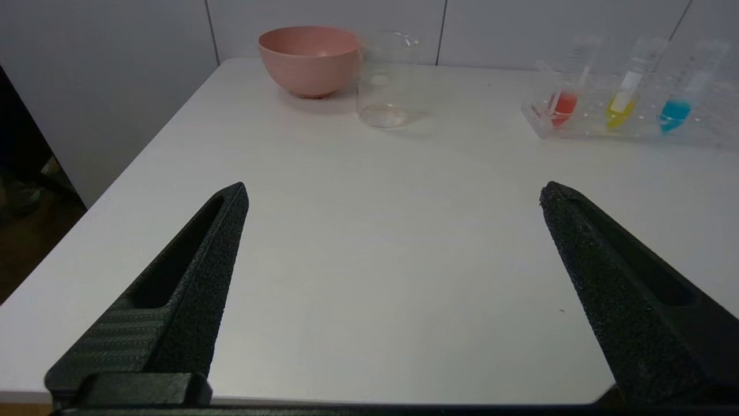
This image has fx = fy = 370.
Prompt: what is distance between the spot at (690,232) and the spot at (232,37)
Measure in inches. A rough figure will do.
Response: 28

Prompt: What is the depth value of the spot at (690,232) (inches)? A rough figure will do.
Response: 14

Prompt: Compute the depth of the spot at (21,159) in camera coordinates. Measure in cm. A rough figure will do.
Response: 105

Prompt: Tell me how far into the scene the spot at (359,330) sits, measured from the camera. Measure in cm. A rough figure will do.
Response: 27

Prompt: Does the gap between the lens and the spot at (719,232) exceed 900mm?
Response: No

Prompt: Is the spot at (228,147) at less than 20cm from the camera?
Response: No

